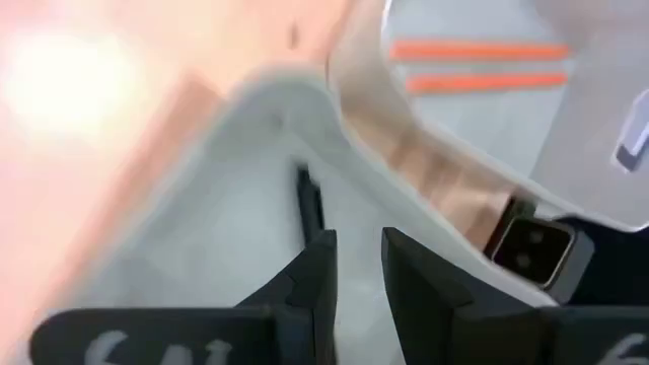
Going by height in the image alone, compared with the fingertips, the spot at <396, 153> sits higher.
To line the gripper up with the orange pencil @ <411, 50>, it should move 42 millimetres right and 66 millimetres up.
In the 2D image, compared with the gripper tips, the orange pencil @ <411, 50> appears higher.
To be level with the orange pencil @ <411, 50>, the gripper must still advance 126 millimetres.
